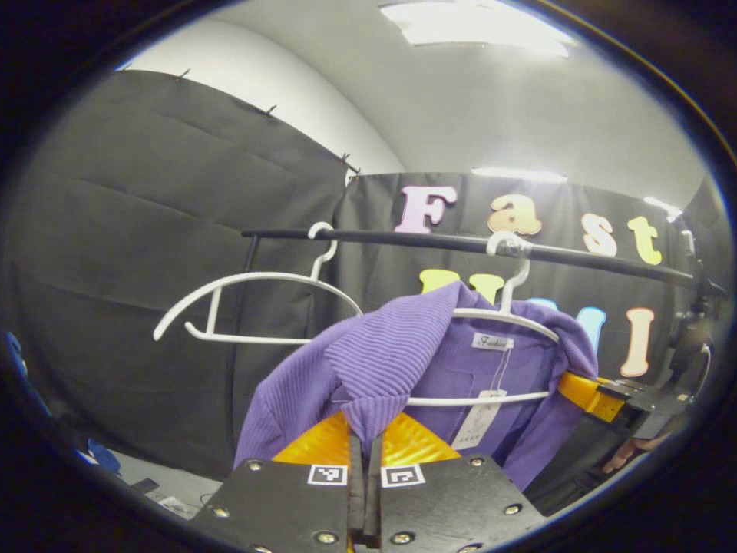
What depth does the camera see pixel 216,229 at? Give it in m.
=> 0.831 m
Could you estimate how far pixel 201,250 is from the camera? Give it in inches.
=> 30.7 in
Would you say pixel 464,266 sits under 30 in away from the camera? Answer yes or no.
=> no
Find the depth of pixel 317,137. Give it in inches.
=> 56.2 in
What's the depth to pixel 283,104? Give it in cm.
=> 114.8 cm
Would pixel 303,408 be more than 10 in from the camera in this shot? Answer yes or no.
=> no
